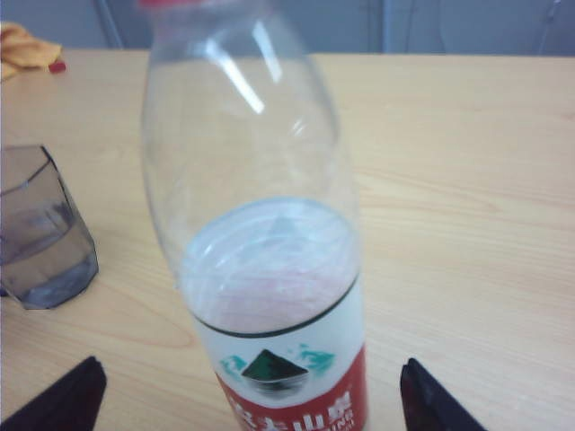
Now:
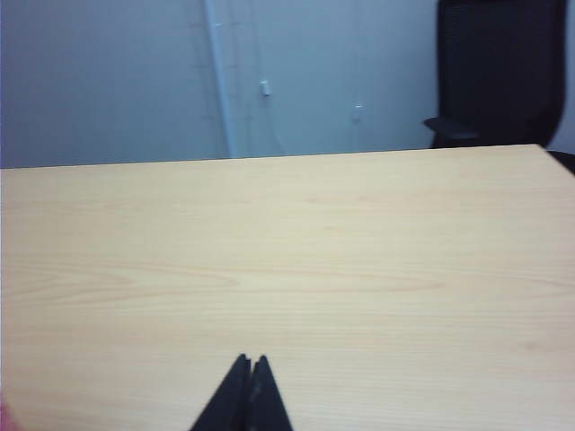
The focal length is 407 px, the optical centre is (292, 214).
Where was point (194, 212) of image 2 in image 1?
[412, 116]
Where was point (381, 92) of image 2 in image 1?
out of view
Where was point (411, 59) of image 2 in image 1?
out of view
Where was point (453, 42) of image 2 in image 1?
out of view
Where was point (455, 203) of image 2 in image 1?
out of view
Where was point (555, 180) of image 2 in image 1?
out of view
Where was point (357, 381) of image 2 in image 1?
out of view
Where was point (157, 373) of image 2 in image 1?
[432, 300]
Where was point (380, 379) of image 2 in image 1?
out of view
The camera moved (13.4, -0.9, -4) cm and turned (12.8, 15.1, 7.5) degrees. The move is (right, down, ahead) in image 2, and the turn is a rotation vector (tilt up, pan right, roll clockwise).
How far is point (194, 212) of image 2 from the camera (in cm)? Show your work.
In image 1: (412, 116)
Lens distortion: small
Corrected for the turn = (412, 116) rotated by (-12.8, -15.1, -7.5) degrees = (292, 204)
Shift in x = 292 − 194 = 98 px
Pixels from centre = 292 − 292 = 0 px
Depth = (focal length × move right − pixels from centre × move ahead) ÷ shift = (407 × 13.4 − 0 × (-4)) ÷ 98 = (5453.8 − 0) ÷ 98 = 5453.8 ÷ 98 = 55.7 cm
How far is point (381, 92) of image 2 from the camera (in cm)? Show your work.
In image 1: out of view, so can't triangulate
Depth ≈ 174.8 cm
